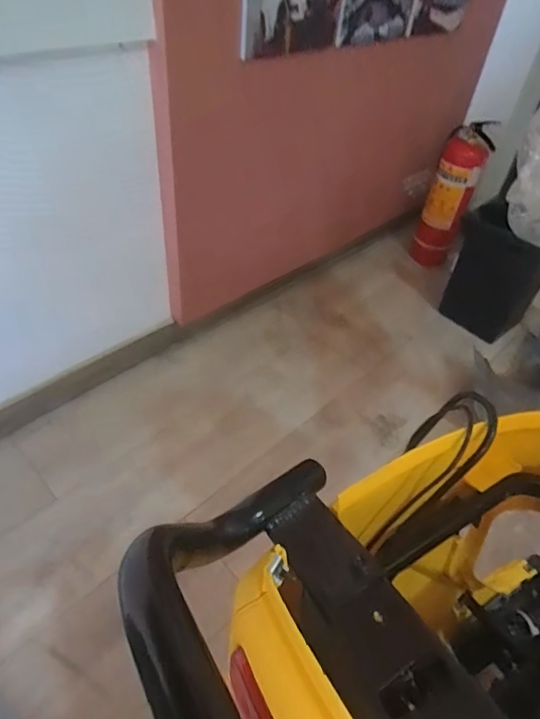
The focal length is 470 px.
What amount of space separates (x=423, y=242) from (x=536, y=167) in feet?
4.10

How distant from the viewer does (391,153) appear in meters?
1.43

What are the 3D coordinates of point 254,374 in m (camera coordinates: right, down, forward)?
(-0.040, 0.037, 1.220)

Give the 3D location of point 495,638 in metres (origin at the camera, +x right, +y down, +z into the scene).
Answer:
(0.305, 0.379, 0.642)

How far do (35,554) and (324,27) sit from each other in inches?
45.56

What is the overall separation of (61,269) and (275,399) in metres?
0.55

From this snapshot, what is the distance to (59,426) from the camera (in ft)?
3.39

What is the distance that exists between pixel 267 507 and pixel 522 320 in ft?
4.40

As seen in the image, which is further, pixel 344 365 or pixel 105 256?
pixel 344 365

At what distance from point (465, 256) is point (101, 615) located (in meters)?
1.18

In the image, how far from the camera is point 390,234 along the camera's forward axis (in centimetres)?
168.9

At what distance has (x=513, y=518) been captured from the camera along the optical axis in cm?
100.3

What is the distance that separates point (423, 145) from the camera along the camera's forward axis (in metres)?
1.47

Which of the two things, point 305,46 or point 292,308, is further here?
point 292,308

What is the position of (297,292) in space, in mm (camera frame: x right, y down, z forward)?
(84, -202, 1429)

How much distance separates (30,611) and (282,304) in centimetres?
94.0

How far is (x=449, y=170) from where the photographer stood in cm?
141.5

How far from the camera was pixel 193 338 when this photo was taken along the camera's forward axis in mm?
1243

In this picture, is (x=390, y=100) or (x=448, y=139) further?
(x=448, y=139)

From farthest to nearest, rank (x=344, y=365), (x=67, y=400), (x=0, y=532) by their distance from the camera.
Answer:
(x=344, y=365) → (x=67, y=400) → (x=0, y=532)

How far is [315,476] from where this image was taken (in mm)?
347

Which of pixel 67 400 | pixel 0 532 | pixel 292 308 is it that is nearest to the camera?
pixel 0 532

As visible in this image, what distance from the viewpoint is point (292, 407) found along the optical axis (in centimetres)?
114.2
